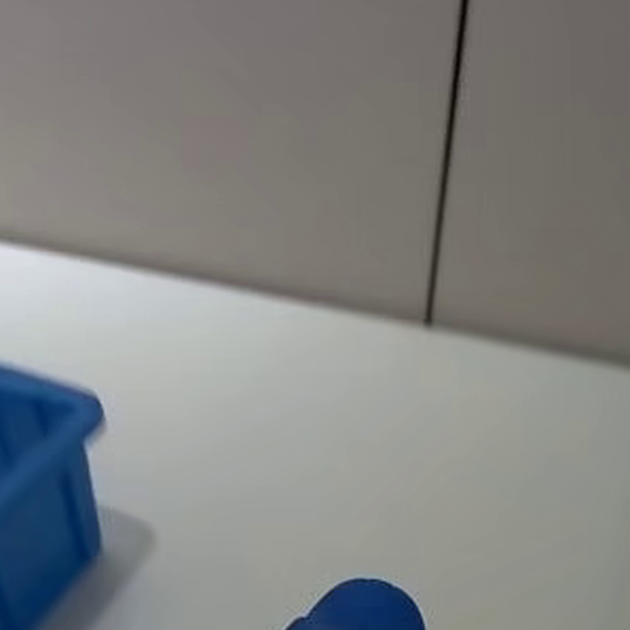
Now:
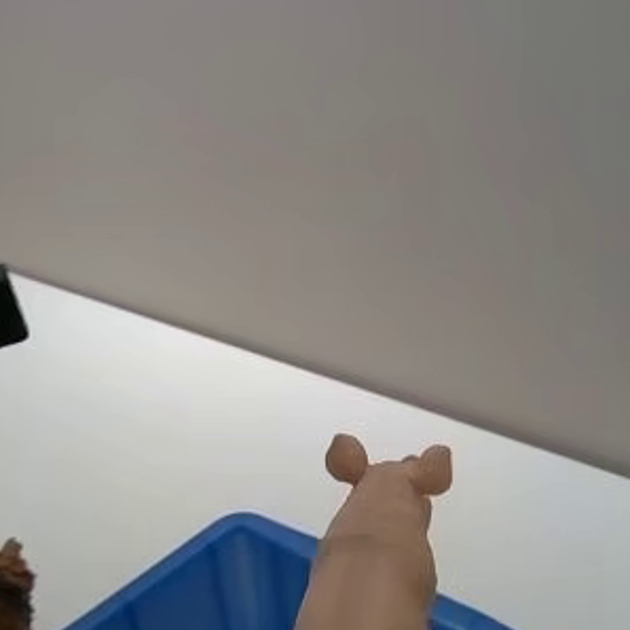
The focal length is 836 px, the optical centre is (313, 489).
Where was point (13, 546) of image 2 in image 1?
out of view
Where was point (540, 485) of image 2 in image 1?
[124, 293]
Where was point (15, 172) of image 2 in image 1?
out of view
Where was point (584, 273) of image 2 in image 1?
[128, 77]
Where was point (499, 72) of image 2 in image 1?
out of view
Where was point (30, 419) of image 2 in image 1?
out of view
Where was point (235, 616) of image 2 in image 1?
out of view
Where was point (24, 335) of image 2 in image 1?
out of view
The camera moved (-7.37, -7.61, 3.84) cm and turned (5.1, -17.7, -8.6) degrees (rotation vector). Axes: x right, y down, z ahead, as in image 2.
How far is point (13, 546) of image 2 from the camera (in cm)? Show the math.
In image 1: out of view, so can't triangulate
Estimated depth ≈ 38.1 cm
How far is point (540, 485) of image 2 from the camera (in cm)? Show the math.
In image 1: (124, 293)
Lens distortion: small
Without the rotation = (124, 293) rotated by (-5.1, 17.7, 8.6) degrees = (411, 367)
Disparity in x = 411 − 540 = -129 px
Pixels from centre = 411 − 313 = 98 px
Depth = (focal length × move right − pixels from centre × move ahead) ÷ disparity = (836 × (-7.37) − 98 × 3.84) ÷ (-129) = (-6161.32 − 376.32) ÷ (-129) = -6537.64 ÷ (-129) = 50.7 cm
